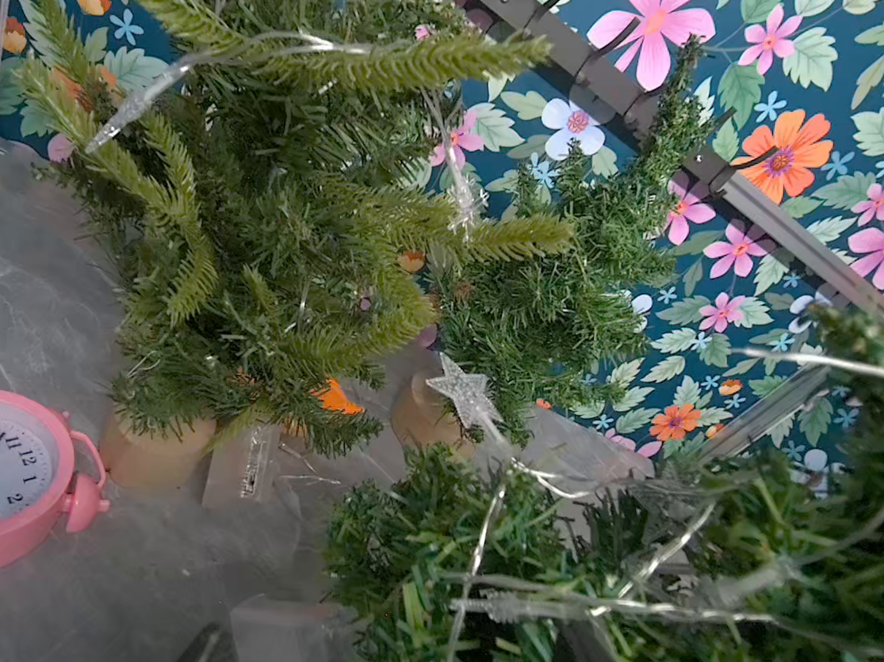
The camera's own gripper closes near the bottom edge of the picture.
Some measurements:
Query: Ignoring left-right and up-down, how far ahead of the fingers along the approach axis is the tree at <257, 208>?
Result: Approximately 0.185 m.
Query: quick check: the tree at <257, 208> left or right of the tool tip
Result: Left, that's it.
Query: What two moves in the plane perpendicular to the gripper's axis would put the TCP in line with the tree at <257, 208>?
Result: You'd move 0.068 m to the left and 0.031 m up.
